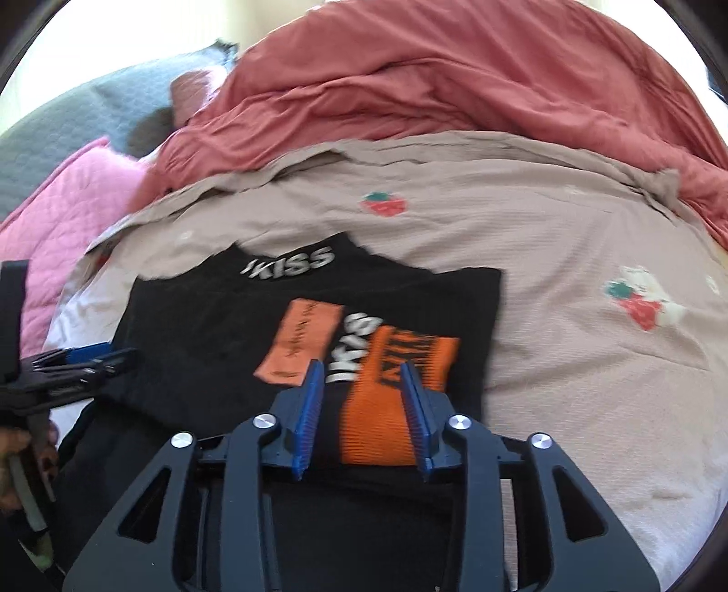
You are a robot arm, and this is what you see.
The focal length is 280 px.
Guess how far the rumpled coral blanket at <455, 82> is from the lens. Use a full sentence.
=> The depth of the rumpled coral blanket at <455, 82> is 0.349 m.
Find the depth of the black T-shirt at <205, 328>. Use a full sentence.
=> As far as I can tell, the black T-shirt at <205, 328> is 0.209 m from the camera.
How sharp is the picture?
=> Somewhat soft and grainy
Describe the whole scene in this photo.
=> A black garment with orange patches and white lettering is laid out on a pale sheet with strawberry designs. A bunched-up coral cover lies behind it, with pink and grey-blue bedding to the left. Gripper jaws reach in from the bottom, and a hand holds another dark device at the left edge.
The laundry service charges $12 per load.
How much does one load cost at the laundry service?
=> $12
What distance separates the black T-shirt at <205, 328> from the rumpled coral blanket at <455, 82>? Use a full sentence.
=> The distance separating the black T-shirt at <205, 328> and the rumpled coral blanket at <455, 82> is roughly 0.509 m.
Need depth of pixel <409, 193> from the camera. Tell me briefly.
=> Along the camera's viewing axis, pixel <409, 193> is 0.320 m out.
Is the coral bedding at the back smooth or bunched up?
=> It is bunched up in loose folds.
